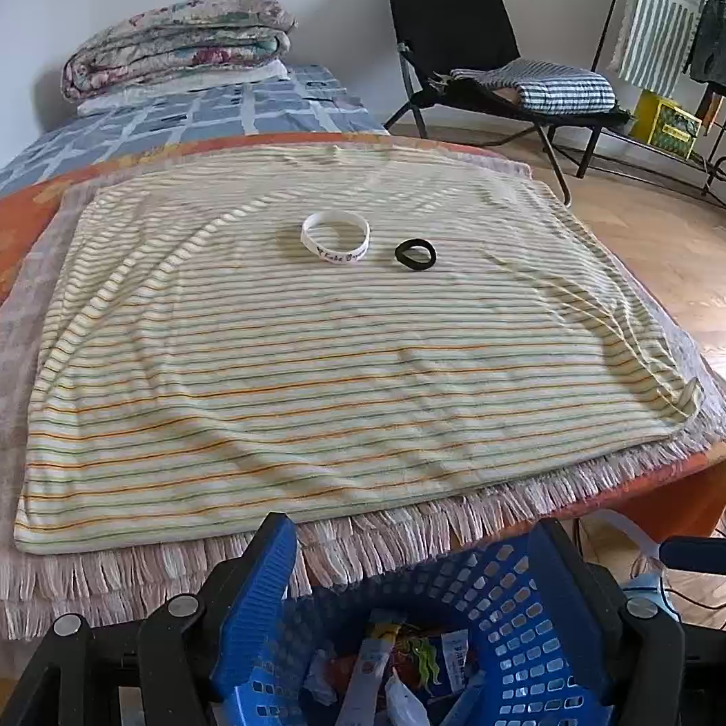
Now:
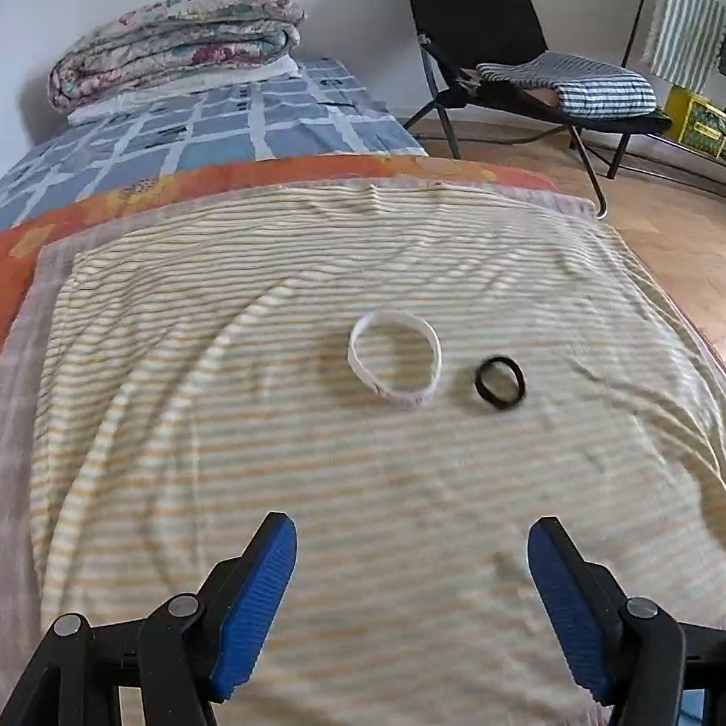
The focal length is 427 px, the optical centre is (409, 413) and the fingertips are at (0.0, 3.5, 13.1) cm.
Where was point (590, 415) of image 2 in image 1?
[493, 282]
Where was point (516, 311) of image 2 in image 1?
[439, 220]
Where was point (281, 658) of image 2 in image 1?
[215, 404]
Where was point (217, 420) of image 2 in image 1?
[199, 269]
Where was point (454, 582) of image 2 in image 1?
[362, 362]
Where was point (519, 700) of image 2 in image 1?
[414, 457]
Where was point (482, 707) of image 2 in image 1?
[379, 458]
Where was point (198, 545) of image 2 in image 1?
[171, 338]
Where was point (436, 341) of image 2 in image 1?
[367, 228]
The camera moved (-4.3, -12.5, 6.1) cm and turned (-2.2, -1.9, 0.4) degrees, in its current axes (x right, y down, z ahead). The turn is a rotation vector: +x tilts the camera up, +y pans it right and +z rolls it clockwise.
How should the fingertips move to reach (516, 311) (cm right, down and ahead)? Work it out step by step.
Same point in image 1: (439, 220)
Lens distortion: too large to triangulate
Depth ≈ 31.7 cm
Right of the camera ≈ 8.3 cm
Down from the camera ≈ -7.9 cm
From the fingertips = (right, down, depth) - fingertips = (8.3, -7.9, 31.7) - (0.0, 3.5, 13.1) = (8.3, -11.4, 18.6) cm
Between the fingers? no
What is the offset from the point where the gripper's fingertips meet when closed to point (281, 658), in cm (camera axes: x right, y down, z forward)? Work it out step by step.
Same point in image 1: (215, 404)
Lens distortion: too large to triangulate
Depth ≈ 16.6 cm
Right of the camera ≈ -5.9 cm
Down from the camera ≈ 11.2 cm
From the fingertips = (right, down, depth) - fingertips = (-5.9, 11.2, 16.6) - (0.0, 3.5, 13.1) = (-5.9, 7.7, 3.5) cm
Between the fingers? no
